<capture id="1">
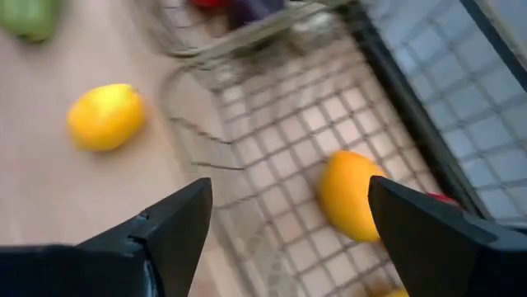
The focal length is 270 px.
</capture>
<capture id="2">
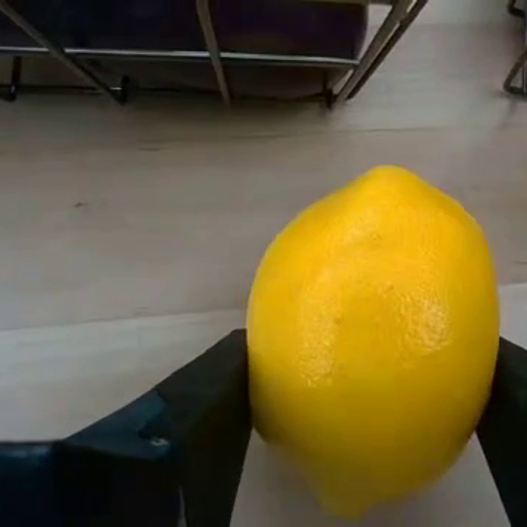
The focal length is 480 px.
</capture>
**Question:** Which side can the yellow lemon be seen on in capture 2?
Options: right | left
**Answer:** right

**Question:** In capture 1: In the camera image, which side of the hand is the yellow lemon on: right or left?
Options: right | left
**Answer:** left

